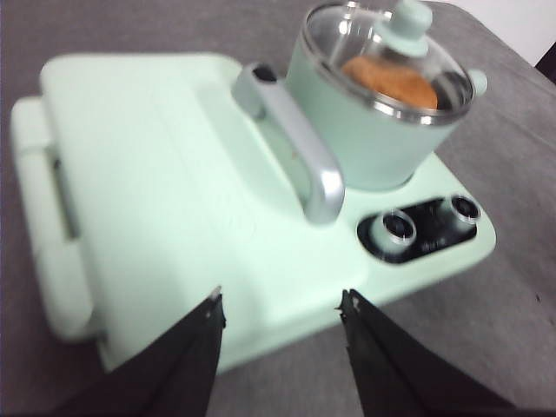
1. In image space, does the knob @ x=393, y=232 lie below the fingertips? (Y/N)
N.
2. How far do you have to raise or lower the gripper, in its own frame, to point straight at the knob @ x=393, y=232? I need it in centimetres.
It's 5 cm down.
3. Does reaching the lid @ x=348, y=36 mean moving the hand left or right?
Going by the photo, right.
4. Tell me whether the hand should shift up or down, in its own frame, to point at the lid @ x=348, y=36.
Move the gripper up.
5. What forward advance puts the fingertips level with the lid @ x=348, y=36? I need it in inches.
12 in forward.
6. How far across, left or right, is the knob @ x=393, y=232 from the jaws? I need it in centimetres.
About 8 cm to the right, I think.
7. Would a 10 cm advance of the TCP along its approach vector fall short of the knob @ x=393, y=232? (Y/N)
Y
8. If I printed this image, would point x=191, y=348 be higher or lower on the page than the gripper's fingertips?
In the image, point x=191, y=348 appears lower than the gripper's fingertips.
